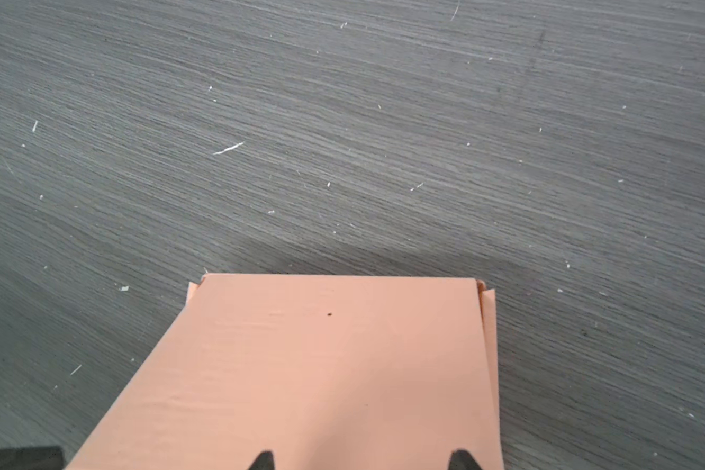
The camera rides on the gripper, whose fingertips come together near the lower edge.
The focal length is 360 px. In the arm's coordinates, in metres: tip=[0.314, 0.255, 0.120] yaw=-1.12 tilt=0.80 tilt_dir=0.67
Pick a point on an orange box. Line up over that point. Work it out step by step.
Orange box: pixel (342, 373)
Where the gripper would land: (371, 457)
Error right in the image ~ -0.014 m
Error up in the image ~ 0.024 m
Image right, in the arm's axes = (cos(yaw), sin(yaw)) = (cos(-1.12), sin(-1.12)) = (0.436, -0.900)
Image up, in the arm's axes = (-sin(yaw), cos(yaw)) = (0.900, 0.436)
Move = error right * image right + error up * image up = -0.014 * (0.436, -0.900) + 0.024 * (0.900, 0.436) = (0.015, 0.023) m
New position = tip + move = (0.314, 0.255) + (0.015, 0.023) = (0.329, 0.278) m
Length of the move = sqrt(0.015**2 + 0.023**2) = 0.027 m
Already lined up (within 0.02 m)? 0.027 >= 0.02, so no
